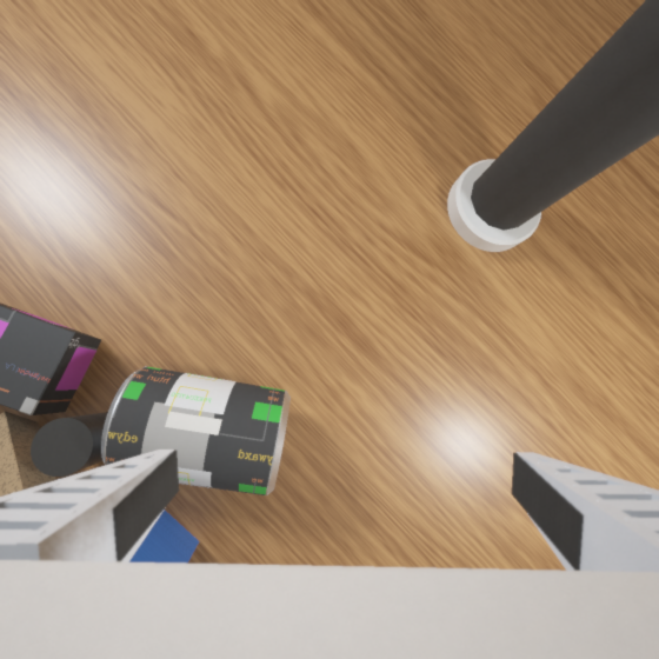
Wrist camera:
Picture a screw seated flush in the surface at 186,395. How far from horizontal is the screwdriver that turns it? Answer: 52°
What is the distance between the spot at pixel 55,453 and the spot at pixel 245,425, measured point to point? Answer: 12.0 cm
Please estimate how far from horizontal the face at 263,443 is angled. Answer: 4°
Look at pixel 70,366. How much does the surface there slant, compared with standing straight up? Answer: 0°
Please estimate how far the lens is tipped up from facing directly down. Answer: 12°
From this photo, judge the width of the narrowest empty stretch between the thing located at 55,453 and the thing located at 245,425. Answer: 0.8 cm
